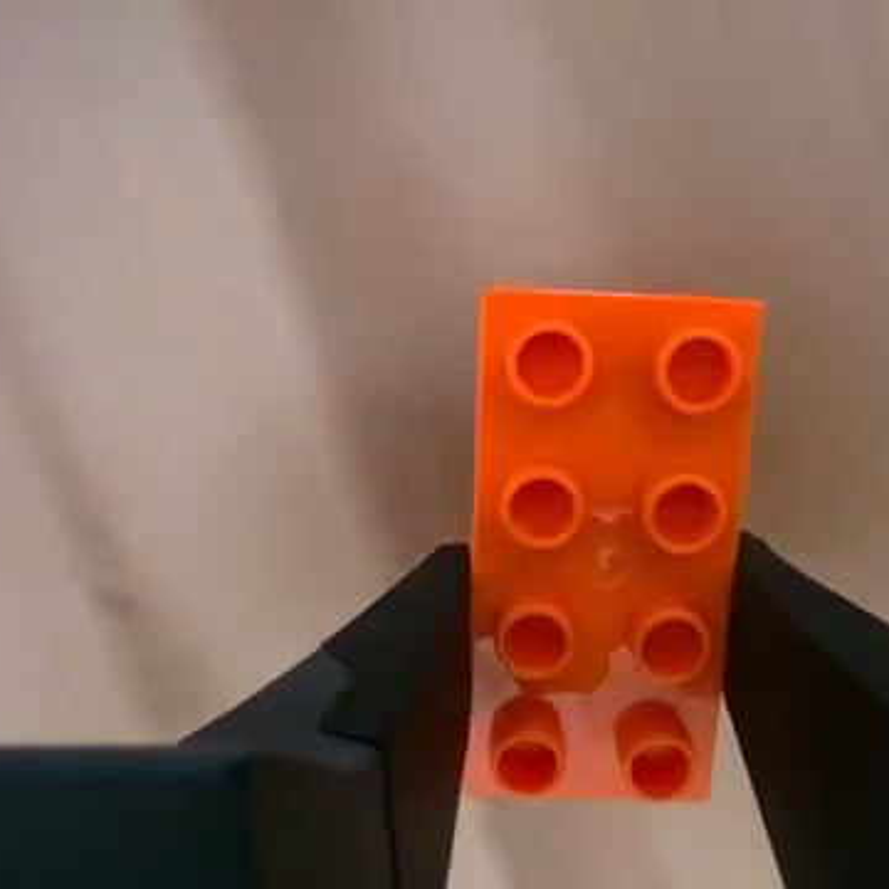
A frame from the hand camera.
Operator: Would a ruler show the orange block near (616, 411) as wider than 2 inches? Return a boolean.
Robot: false
